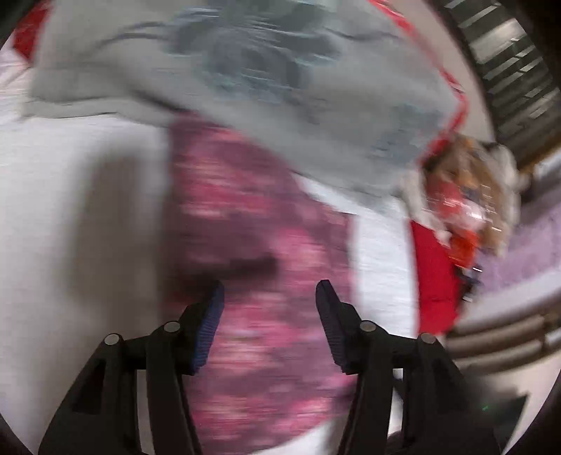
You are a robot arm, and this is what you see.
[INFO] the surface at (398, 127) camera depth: 22.8 centimetres
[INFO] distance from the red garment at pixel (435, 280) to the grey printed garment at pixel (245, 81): 64.3 centimetres
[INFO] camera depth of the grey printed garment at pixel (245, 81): 16.9 centimetres
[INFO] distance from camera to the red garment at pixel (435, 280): 47.3 centimetres
